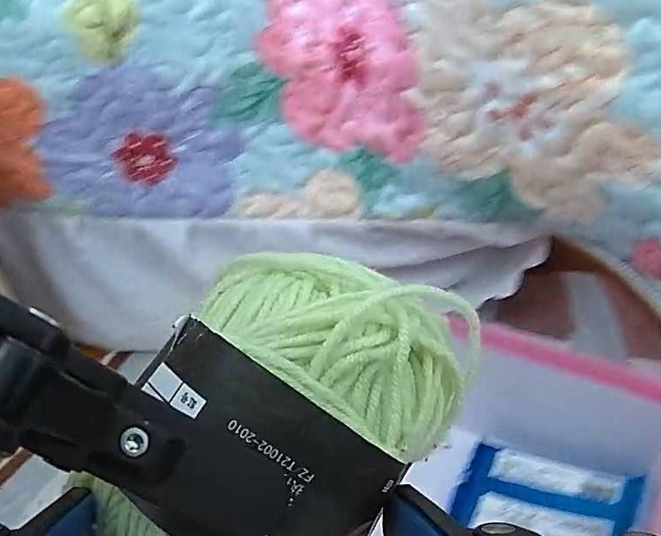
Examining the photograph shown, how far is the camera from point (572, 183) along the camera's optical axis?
0.355m

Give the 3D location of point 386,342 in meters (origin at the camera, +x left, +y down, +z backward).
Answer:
(-0.011, 0.014, -0.125)

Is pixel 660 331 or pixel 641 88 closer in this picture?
pixel 641 88

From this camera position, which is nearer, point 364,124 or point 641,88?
point 641,88

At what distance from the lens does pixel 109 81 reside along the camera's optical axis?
0.460 metres

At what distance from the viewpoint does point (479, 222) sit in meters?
0.453

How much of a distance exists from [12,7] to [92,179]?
161mm

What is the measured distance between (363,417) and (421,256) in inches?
15.77

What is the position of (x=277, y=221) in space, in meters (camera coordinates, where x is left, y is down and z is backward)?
(0.042, -0.038, -0.517)

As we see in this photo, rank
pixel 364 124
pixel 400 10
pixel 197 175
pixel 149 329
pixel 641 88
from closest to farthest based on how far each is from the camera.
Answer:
1. pixel 641 88
2. pixel 400 10
3. pixel 364 124
4. pixel 197 175
5. pixel 149 329

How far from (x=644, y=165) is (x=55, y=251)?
1.576 ft

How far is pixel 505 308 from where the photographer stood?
0.518 m

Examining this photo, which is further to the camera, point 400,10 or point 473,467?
point 473,467

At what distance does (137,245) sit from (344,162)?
0.630ft

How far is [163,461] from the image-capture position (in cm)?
10.0

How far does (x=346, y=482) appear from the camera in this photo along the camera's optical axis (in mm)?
112

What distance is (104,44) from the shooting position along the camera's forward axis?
0.443 m

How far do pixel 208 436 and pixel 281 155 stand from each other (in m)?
0.414

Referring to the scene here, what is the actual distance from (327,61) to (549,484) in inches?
13.03

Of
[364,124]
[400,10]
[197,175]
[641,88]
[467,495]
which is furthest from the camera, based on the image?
[197,175]

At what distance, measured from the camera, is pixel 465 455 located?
44.7cm

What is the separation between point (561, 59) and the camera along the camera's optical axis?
0.298 meters

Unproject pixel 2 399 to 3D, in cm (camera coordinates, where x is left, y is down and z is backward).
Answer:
(4.4, 1.7, -7.7)
